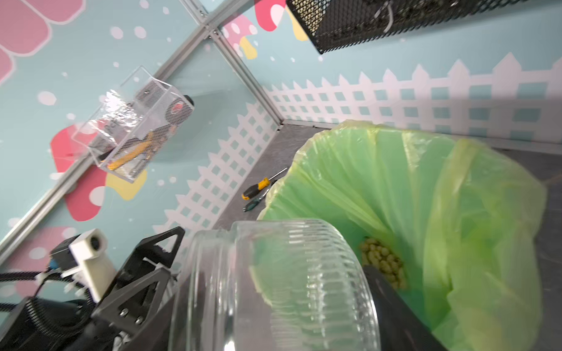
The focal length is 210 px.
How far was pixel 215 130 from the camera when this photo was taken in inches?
30.66

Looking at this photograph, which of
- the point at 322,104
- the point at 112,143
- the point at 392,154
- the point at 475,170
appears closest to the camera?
the point at 475,170

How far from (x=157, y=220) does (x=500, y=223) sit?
0.825 metres

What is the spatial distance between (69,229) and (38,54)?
422 millimetres

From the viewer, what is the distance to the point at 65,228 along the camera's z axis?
57.5cm

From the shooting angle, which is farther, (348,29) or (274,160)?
(274,160)

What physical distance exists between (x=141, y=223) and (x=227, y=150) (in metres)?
0.378

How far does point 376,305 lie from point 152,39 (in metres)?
0.791

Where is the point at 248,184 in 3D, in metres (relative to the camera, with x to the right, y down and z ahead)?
(-0.124, 0.031, 0.793)

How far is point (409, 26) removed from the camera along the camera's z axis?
211 mm

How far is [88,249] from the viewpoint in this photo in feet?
0.892

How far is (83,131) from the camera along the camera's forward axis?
0.528 meters

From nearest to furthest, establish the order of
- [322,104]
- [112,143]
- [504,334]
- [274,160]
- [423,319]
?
[504,334] → [423,319] → [112,143] → [322,104] → [274,160]

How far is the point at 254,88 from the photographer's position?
2.681 feet

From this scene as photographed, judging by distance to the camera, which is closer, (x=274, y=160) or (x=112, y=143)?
(x=112, y=143)

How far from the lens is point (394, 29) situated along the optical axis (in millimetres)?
219

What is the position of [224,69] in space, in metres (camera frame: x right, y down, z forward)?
(-0.208, -0.362, 0.749)

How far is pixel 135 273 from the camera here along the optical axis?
1.055ft

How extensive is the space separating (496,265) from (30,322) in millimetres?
479

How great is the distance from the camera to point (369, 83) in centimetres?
51.3

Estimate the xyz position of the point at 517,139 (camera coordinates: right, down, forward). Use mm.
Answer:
(463, -66, 414)

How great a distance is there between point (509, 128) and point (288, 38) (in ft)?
1.698
